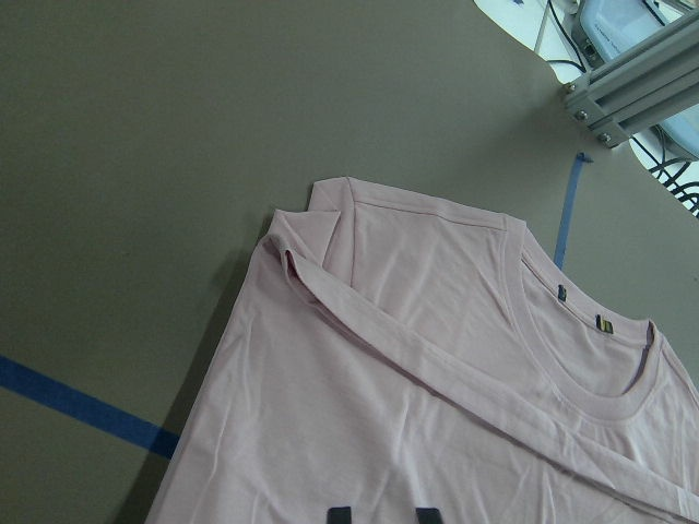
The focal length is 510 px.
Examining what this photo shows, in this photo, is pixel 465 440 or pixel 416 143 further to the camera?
pixel 416 143

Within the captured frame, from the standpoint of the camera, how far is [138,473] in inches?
8.34

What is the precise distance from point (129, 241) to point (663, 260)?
0.466 meters

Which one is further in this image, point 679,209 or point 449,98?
point 679,209

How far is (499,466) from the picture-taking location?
12.27 inches

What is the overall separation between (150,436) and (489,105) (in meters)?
0.335

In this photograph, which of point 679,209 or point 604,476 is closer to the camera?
point 604,476

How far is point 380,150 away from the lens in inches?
12.99

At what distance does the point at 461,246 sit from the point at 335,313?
113mm

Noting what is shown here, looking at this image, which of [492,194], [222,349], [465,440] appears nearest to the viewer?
[222,349]

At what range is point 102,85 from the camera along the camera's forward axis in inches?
9.74

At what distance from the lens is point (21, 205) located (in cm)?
21.6

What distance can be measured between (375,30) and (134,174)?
20.6cm

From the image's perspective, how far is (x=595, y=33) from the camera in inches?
27.31

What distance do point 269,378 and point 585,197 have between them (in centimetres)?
32.7

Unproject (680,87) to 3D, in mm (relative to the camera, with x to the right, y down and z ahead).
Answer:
(259, -139, 396)

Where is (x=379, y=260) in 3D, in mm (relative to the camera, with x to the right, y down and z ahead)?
(18, -3, 305)

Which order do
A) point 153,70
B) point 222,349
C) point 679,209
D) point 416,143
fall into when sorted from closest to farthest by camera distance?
point 222,349
point 153,70
point 416,143
point 679,209

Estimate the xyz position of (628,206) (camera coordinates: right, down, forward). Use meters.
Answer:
(0.257, -0.054, 0.469)

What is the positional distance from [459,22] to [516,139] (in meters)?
0.105

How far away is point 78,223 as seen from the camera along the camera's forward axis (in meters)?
0.226

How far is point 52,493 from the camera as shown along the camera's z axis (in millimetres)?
195

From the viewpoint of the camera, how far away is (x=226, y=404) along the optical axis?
237 millimetres
